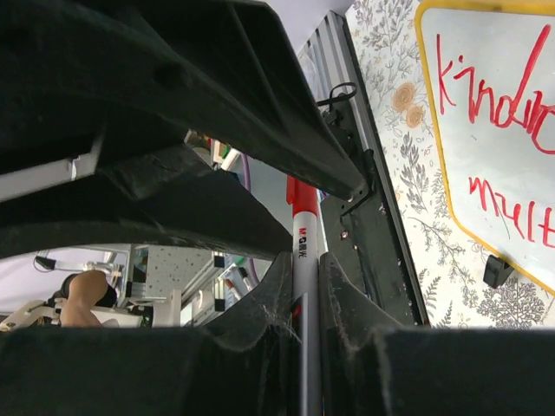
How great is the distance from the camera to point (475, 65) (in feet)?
0.72

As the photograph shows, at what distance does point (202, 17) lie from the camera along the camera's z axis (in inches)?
4.91

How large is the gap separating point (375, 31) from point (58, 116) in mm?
551

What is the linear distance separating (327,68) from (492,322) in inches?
20.02

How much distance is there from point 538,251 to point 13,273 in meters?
3.21

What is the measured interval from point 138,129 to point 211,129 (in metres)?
0.05

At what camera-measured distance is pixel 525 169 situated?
226mm

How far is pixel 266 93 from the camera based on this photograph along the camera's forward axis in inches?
5.22

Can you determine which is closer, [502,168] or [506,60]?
[506,60]

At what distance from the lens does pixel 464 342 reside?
0.100ft

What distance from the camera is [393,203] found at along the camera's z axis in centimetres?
47.8

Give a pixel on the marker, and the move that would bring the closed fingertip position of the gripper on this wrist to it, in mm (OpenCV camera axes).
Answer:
(303, 251), offset (-2, -4, -13)

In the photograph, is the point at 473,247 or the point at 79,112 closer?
the point at 79,112

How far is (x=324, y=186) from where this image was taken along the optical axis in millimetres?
135

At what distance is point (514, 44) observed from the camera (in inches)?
7.27

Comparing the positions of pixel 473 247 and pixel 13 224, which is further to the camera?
pixel 473 247

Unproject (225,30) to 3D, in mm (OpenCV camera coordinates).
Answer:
(-18, -61, 132)

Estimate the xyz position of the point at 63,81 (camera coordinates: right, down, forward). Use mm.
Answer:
(-51, -30, 94)
